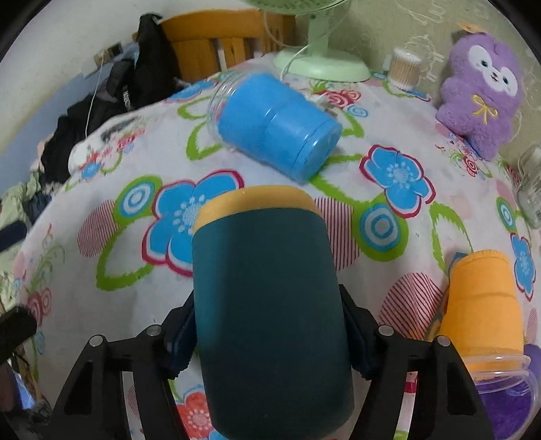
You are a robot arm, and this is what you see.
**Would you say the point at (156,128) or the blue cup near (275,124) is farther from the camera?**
point at (156,128)

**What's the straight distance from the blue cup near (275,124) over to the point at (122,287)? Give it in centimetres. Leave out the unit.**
15.6

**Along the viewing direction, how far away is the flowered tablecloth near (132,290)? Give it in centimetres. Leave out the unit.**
12.3

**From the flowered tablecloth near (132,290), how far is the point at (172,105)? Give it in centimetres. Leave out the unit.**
25.1

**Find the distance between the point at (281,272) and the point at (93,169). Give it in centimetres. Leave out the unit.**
27.5

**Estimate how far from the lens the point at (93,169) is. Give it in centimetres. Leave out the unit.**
19.7

